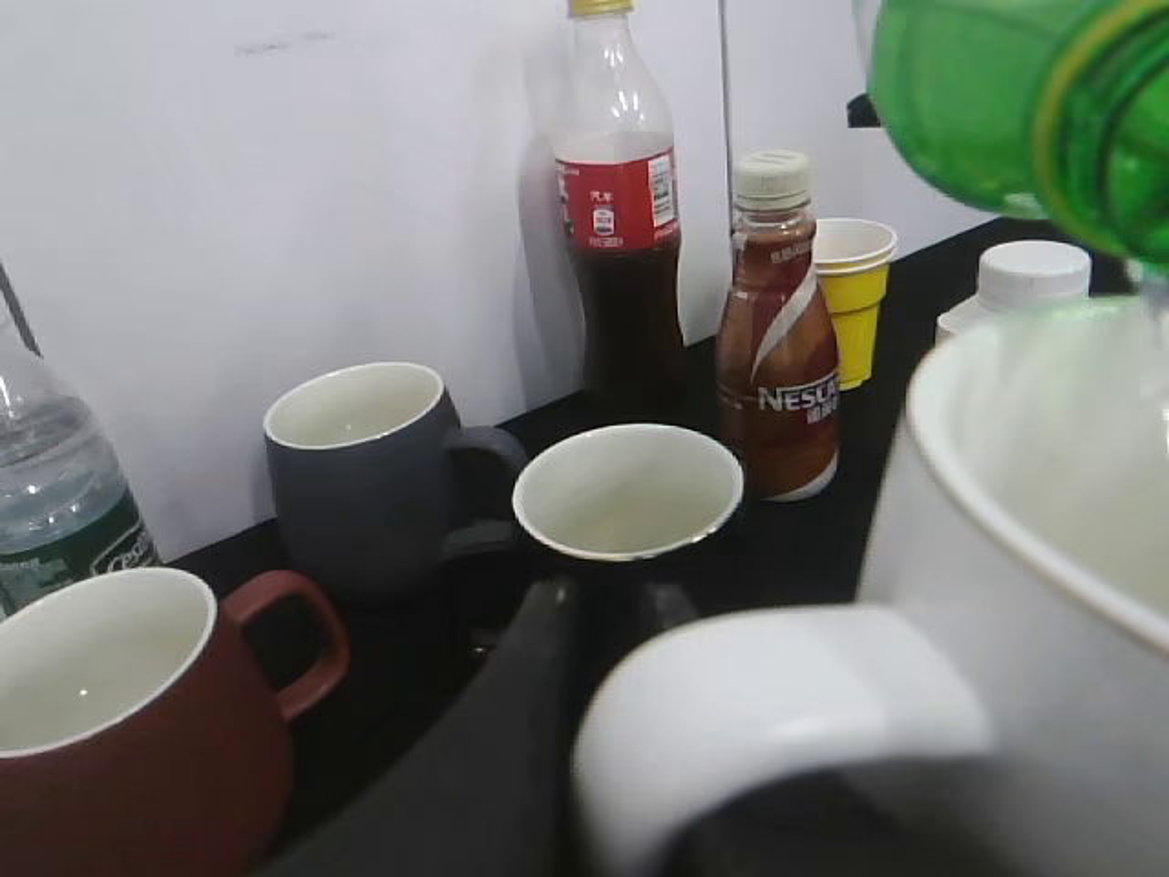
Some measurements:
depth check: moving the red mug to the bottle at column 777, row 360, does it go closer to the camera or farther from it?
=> farther
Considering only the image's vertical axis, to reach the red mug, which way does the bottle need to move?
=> down
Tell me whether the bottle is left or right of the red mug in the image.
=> right
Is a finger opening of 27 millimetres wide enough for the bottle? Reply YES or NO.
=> NO
